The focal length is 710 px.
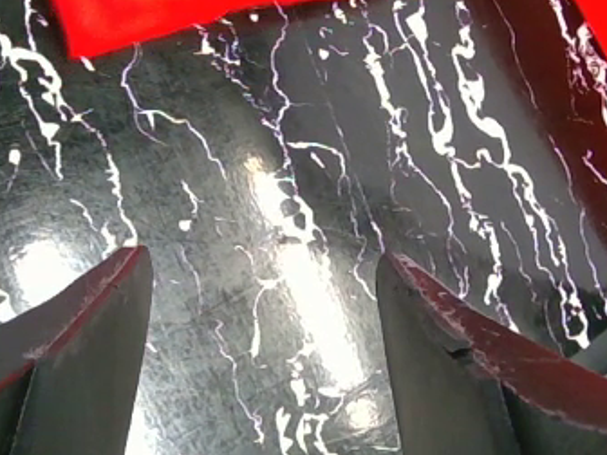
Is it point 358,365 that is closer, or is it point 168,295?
point 168,295

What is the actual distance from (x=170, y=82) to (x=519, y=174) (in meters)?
0.260

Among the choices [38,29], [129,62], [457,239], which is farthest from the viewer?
[457,239]

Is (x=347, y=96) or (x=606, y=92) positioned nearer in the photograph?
(x=347, y=96)

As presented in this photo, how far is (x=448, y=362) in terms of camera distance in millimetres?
98

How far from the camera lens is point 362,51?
431 millimetres

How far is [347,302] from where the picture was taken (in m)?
0.413

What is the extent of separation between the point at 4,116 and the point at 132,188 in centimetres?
7.0

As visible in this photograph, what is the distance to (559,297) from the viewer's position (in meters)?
0.508

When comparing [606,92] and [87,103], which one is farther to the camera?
[606,92]

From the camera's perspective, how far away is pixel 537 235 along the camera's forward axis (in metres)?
0.500

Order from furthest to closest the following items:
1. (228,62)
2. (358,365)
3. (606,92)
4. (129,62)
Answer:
(606,92)
(358,365)
(228,62)
(129,62)

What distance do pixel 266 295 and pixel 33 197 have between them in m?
0.132

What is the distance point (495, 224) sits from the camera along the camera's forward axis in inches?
18.89

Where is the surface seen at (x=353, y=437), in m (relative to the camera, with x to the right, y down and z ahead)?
(0.028, 0.118, 0.408)

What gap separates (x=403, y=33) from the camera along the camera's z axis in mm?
450

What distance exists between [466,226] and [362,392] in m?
0.131

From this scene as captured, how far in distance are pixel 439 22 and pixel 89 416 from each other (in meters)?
0.418

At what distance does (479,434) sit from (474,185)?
402 millimetres

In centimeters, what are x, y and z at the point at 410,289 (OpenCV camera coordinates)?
(1.9, 1.1, 12.6)

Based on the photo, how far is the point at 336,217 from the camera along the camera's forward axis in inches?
16.24

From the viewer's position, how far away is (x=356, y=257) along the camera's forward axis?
1.372 feet

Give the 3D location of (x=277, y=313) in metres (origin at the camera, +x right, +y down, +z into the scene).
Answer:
(-0.015, 0.046, 0.387)
